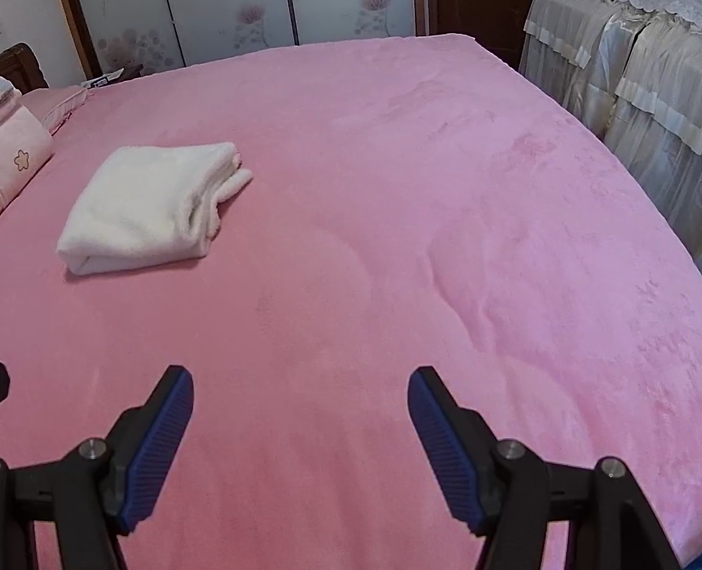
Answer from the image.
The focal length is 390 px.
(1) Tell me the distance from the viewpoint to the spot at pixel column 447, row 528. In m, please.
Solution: 0.275
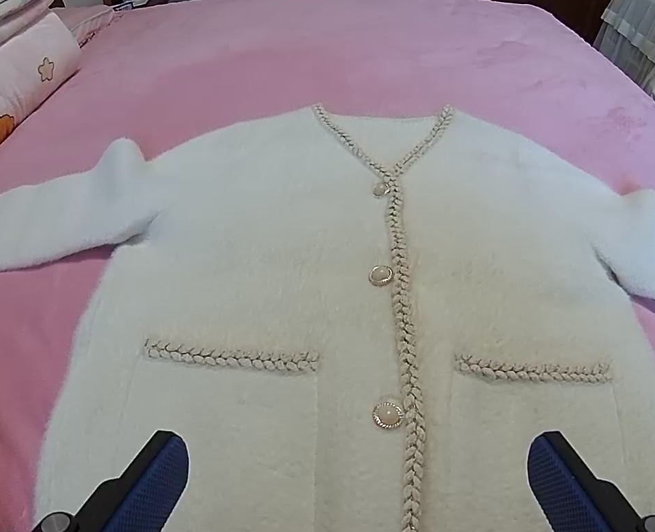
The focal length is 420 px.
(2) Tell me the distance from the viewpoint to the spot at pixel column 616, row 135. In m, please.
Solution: 0.606
